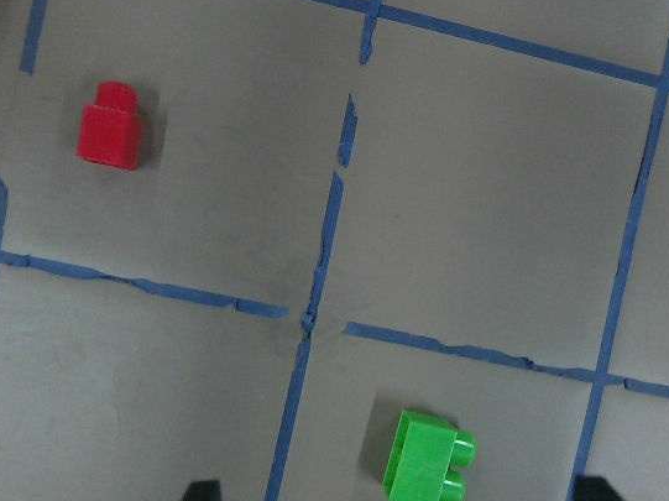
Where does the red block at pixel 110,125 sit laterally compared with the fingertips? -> 177 millimetres to the left.
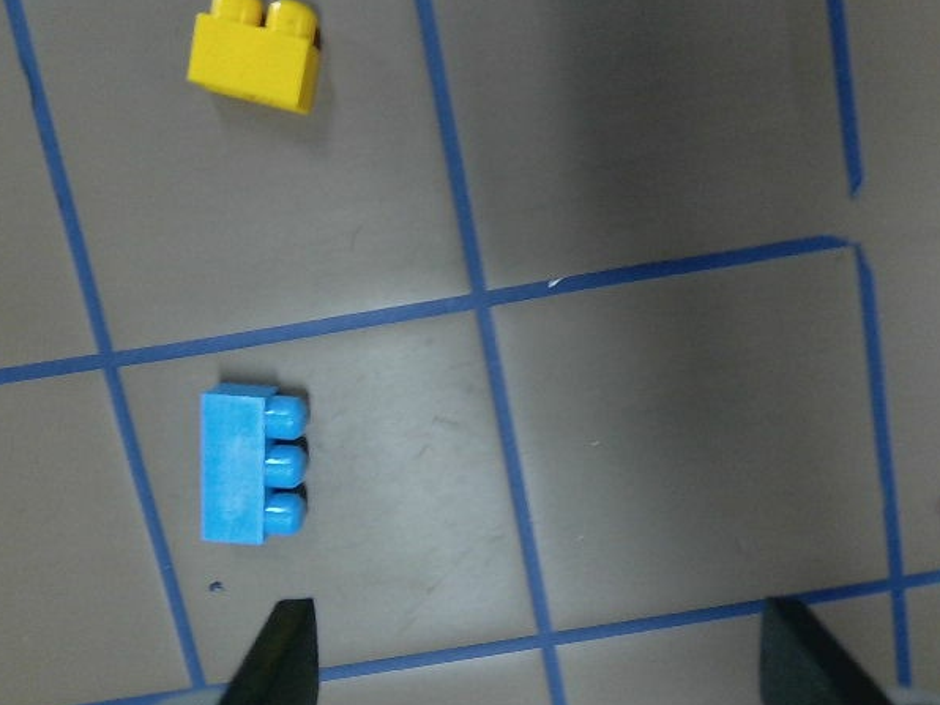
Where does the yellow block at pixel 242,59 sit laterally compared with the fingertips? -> 150 millimetres to the left.
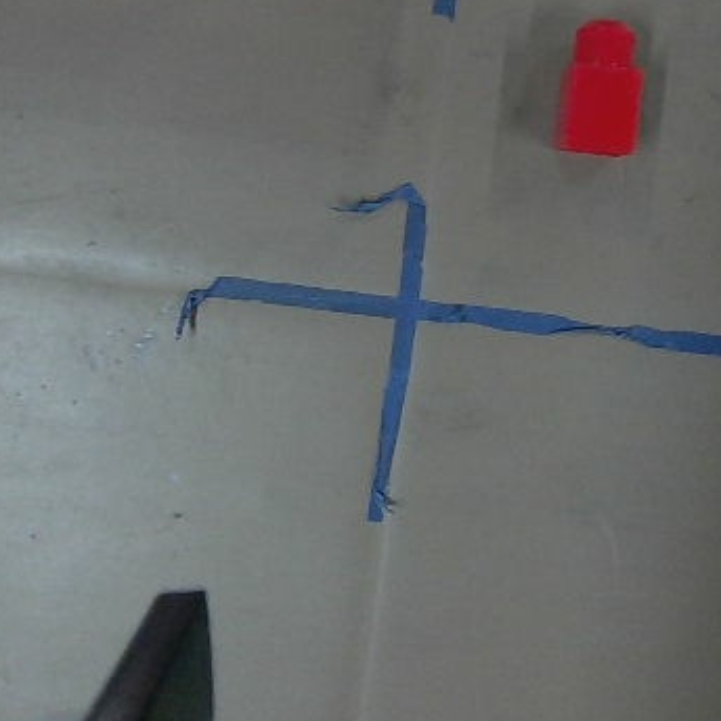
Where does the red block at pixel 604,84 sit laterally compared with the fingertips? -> 62 millimetres to the right.
